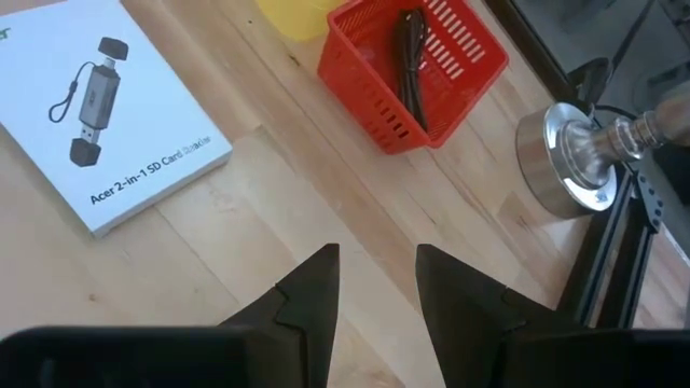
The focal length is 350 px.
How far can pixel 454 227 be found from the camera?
30.2 centimetres

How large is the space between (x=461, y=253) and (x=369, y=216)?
0.310 feet

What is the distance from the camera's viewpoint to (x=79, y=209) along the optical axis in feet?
0.542

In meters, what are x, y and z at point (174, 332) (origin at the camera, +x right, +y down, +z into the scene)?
(-0.017, 0.014, 0.035)

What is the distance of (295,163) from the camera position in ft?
0.811

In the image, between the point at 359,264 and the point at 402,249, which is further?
the point at 402,249

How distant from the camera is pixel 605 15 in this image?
2946mm

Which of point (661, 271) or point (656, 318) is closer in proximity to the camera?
point (656, 318)

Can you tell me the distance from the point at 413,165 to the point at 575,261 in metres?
0.221

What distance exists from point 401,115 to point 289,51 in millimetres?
107

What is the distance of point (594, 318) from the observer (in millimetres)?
342

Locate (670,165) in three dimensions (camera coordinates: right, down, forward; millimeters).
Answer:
(2432, -228, 2597)

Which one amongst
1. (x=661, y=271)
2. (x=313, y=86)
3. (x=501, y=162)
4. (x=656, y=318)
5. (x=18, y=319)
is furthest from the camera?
(x=661, y=271)

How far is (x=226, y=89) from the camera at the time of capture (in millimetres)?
238

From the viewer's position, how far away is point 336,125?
273mm

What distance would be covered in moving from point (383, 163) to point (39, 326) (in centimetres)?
22.9

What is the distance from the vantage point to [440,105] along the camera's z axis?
32.6 cm
